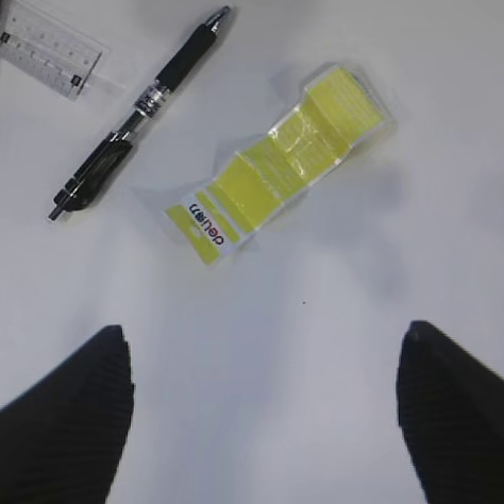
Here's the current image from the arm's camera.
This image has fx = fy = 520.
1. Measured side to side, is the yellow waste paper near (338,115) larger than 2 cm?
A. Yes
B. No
A.
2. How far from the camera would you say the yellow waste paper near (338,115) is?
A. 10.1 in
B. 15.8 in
A.
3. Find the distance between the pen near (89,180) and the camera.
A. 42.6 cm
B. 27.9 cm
B.
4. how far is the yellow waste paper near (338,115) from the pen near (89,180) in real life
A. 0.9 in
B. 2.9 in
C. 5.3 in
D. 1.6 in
C.
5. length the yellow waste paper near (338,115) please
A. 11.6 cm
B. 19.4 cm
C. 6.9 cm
A.
